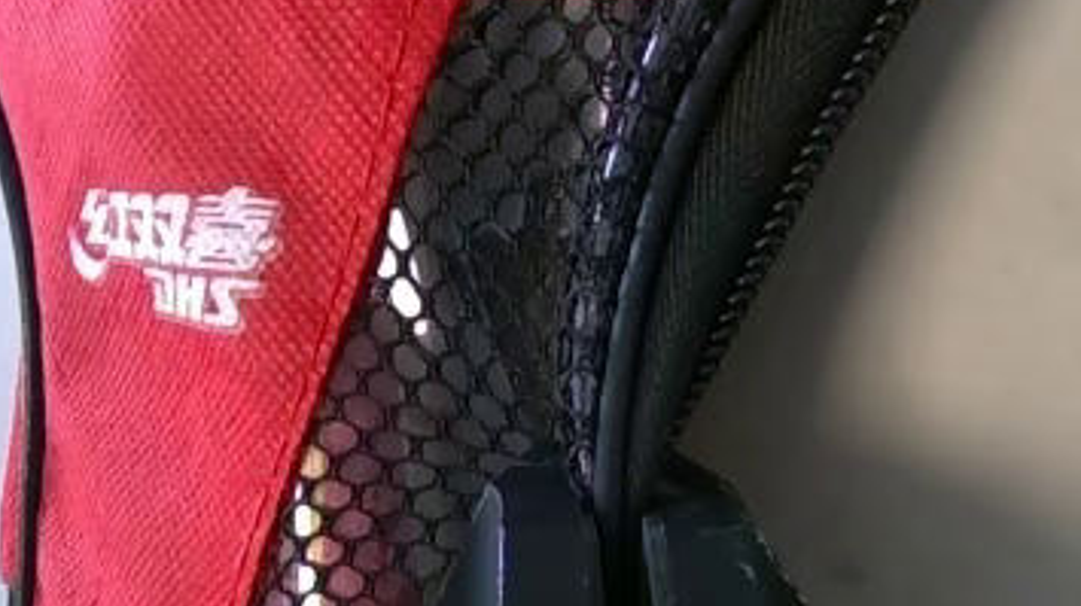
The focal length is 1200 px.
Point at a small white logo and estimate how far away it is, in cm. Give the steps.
Position in the image: (199, 251)
Edge pixels: (175, 196), (175, 321)
Apparent span = 321 - 196 = 125 px
Physical span ~ 1.3 cm
Distance from the camera = focal length * physical span / apparent span = 1200 * 1.3 / 125 = 12.5 cm
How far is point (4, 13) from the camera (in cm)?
14.5
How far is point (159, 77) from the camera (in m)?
0.129
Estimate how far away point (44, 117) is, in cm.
14.1
